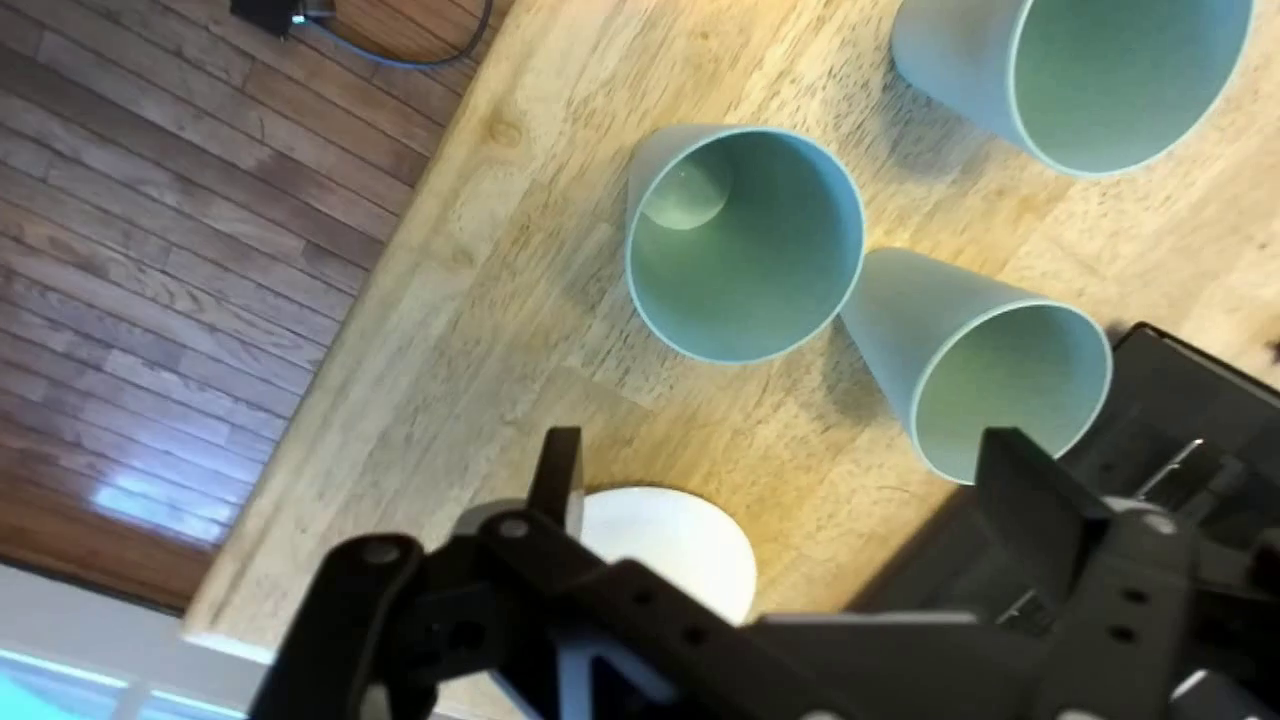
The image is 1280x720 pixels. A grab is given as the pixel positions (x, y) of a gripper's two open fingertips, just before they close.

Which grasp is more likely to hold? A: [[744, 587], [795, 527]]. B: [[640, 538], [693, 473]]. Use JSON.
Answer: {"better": "B", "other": "finger_hits_object"}

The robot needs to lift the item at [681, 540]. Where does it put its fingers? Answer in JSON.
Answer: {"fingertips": [[679, 576], [744, 510]]}

